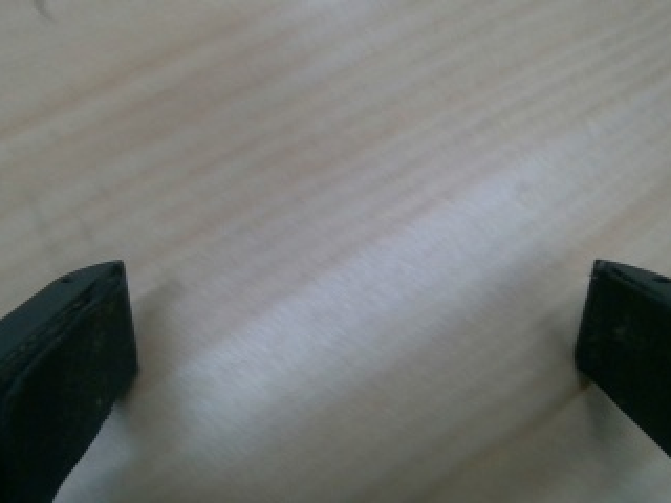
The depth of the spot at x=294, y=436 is 0.09 meters.
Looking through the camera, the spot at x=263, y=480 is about 0.09 meters away.
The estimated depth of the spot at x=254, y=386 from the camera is 0.09 meters.
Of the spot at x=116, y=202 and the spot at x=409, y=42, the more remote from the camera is the spot at x=409, y=42.
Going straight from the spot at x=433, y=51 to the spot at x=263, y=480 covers 0.12 meters.
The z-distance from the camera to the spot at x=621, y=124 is 0.12 meters.
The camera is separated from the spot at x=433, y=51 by 0.13 meters.
